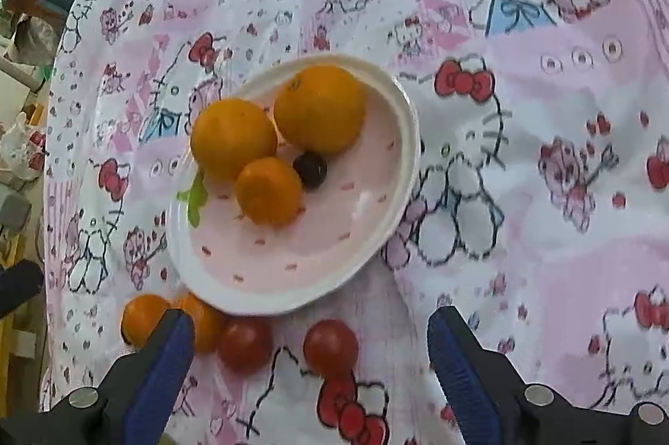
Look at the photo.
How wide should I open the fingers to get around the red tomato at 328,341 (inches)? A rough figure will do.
1 inch
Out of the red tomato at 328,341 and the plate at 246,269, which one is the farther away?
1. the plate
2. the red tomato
1. the plate
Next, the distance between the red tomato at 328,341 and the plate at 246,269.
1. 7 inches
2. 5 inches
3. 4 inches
3. 4 inches
